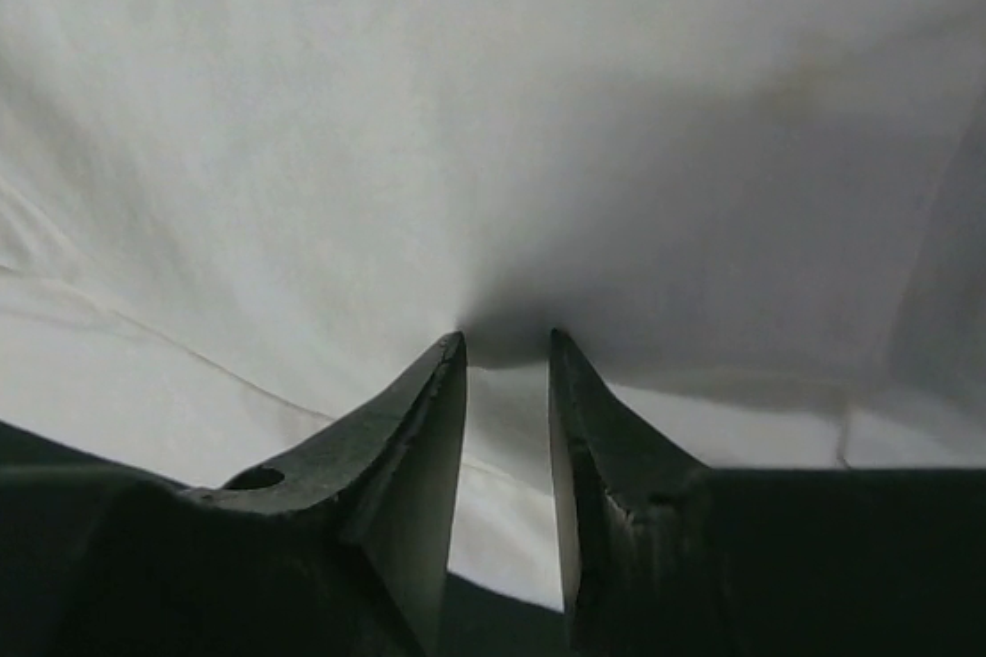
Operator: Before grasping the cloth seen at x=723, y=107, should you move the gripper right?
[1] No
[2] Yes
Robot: 2
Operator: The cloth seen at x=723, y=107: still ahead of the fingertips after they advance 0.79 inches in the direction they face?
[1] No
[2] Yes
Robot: 1
